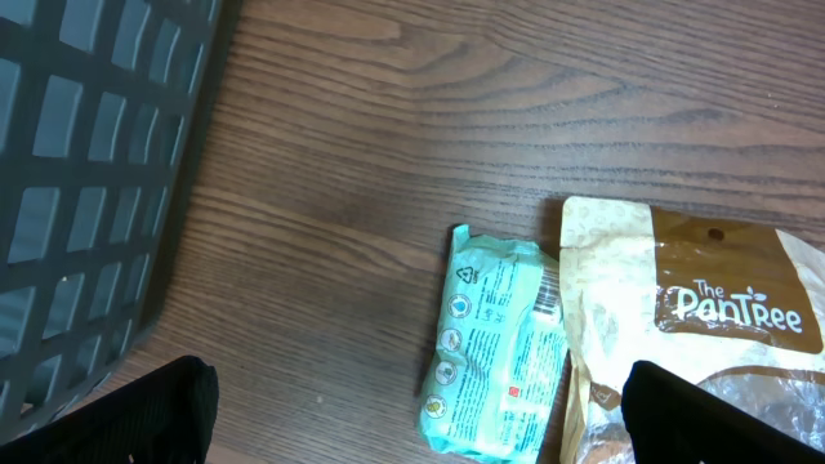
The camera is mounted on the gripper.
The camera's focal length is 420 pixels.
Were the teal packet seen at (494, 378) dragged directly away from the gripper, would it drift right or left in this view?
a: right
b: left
a: right

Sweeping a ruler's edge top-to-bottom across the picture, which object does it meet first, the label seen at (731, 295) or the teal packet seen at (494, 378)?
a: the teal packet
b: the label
b: the label

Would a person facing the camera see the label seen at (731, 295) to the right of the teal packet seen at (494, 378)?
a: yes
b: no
b: no

